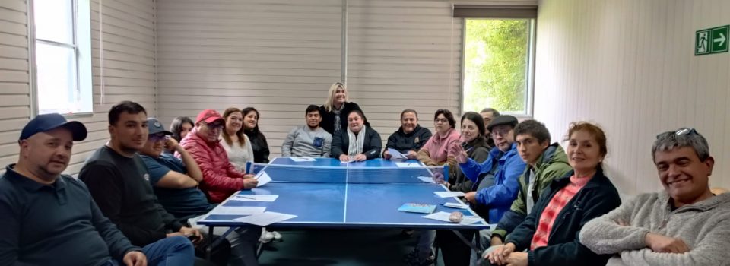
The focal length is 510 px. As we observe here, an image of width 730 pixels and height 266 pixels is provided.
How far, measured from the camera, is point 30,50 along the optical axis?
4.44 m

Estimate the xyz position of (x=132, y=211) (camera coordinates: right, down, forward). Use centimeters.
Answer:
(-132, 45, 290)

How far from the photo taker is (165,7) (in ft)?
24.0

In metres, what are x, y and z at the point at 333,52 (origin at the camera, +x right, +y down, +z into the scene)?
(-0.46, -1.18, 7.46)

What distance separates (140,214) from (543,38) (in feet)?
19.3

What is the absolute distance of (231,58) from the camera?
7.41m

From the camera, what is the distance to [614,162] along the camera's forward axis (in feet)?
15.8

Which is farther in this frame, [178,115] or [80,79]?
[178,115]

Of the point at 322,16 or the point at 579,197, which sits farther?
the point at 322,16

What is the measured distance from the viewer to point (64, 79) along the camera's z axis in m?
5.23

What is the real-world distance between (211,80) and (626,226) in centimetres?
639

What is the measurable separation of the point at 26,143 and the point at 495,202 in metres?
2.79

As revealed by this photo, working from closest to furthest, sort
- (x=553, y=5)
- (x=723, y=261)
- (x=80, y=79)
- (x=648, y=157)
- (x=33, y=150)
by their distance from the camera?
(x=723, y=261), (x=33, y=150), (x=648, y=157), (x=80, y=79), (x=553, y=5)

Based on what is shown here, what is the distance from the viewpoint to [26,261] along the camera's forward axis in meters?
2.21

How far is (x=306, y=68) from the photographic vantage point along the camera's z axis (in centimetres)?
749

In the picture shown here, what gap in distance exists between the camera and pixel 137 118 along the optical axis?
9.59ft

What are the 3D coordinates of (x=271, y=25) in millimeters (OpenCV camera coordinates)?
(-1351, -1561, 7402)

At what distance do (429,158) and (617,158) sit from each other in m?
1.85

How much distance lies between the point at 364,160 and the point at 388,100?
2008 mm

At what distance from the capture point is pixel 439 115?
219 inches

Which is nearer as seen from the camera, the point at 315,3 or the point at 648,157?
the point at 648,157

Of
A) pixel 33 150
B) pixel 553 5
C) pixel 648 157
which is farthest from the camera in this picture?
pixel 553 5

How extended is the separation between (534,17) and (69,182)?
653 centimetres
